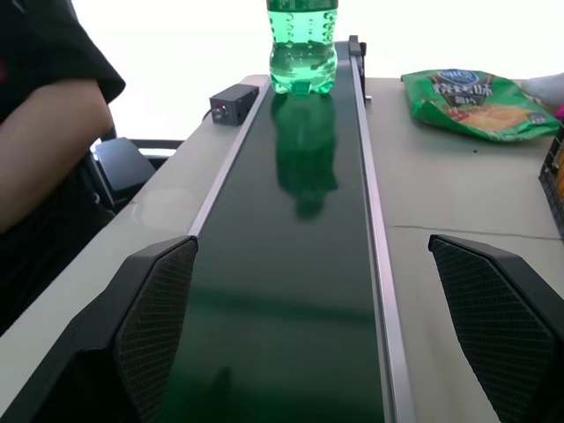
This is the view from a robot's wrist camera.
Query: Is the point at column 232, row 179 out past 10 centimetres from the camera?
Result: yes
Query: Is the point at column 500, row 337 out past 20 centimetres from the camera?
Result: no
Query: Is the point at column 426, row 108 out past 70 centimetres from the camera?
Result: no
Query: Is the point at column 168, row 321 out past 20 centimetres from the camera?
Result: no
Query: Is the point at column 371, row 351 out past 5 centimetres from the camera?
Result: yes
